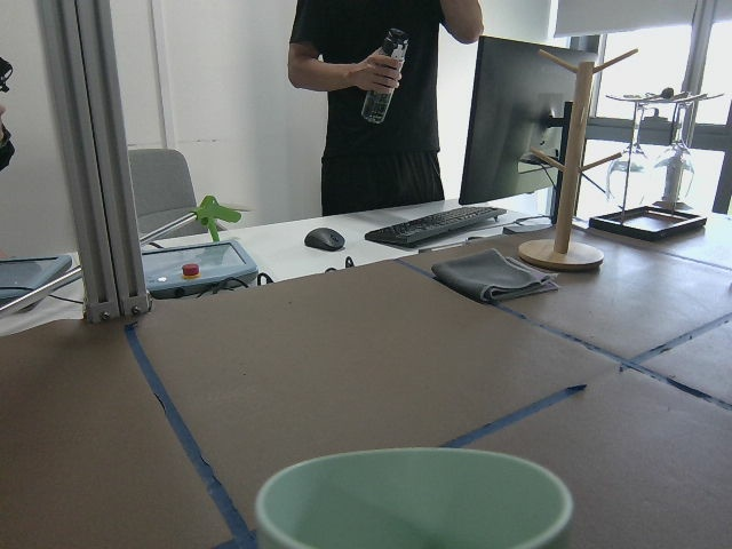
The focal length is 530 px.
- which of the point at column 569, row 405 and the point at column 512, row 212 does the camera see from farther away
Answer in a sentence.
- The point at column 512, row 212 is further.
- What's the as-the-crow-flies distance from the point at column 326, row 316 to the point at column 569, row 405? Round it. Answer in a sentence.
- The distance is about 0.29 m.
- Which is the more distant of the point at column 439, row 372 and the point at column 240, row 427? Answer in a sentence.
- The farther one is the point at column 439, row 372.
- Is the point at column 565, row 525 out past 0.3 m from the camera? True or false?
- False
